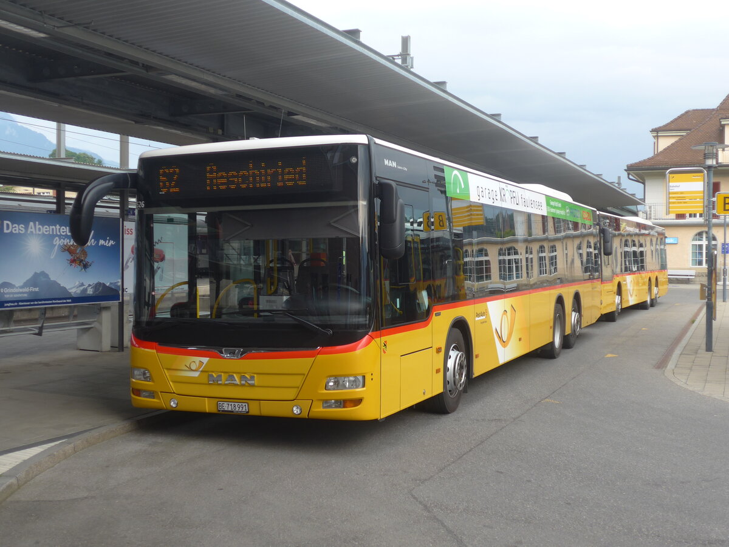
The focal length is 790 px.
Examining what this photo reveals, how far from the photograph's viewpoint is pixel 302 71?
413 inches

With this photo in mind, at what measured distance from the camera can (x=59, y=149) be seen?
19578 millimetres

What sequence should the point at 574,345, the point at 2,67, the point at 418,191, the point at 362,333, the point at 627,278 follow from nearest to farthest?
the point at 362,333
the point at 418,191
the point at 2,67
the point at 574,345
the point at 627,278

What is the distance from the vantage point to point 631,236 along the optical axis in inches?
987

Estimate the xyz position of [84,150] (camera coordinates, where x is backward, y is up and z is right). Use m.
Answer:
(-20.52, 3.20, -7.29)

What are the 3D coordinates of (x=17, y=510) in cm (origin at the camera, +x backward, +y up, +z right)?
(-543, -163, -239)

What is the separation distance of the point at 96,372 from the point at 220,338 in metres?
4.98

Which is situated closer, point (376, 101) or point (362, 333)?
point (362, 333)

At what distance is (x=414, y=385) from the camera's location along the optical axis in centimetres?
780

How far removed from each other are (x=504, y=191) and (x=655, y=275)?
2115cm

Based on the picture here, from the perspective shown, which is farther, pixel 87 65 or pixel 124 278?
pixel 124 278

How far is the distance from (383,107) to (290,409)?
23.0 feet

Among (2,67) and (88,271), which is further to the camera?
(88,271)

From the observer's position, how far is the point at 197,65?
32.5 feet

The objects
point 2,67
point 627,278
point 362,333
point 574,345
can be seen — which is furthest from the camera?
point 627,278

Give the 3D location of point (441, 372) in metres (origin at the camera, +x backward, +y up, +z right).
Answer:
(-8.48, -1.06, 0.83)

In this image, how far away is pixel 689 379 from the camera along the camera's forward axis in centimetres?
1177

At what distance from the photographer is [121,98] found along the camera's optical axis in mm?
11430

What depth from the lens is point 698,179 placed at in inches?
759

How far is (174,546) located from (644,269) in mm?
25539

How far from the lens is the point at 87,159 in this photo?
20516 mm

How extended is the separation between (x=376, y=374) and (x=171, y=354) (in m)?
1.96

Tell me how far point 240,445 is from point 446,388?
8.07ft
